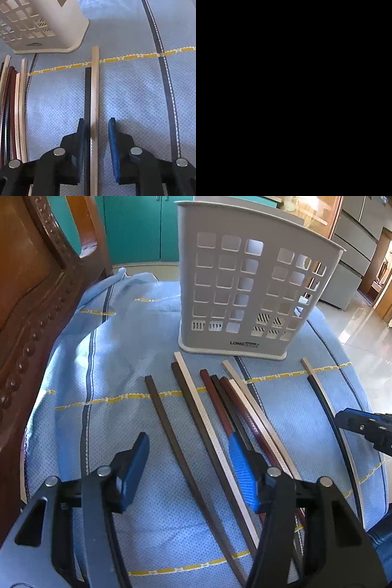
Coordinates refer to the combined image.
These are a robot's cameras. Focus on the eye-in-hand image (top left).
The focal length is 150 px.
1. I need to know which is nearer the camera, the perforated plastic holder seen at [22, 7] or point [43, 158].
Point [43, 158] is nearer.
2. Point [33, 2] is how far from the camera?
Its depth is about 11.0 cm.
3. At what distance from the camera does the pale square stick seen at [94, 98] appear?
About 14.6 cm from the camera.
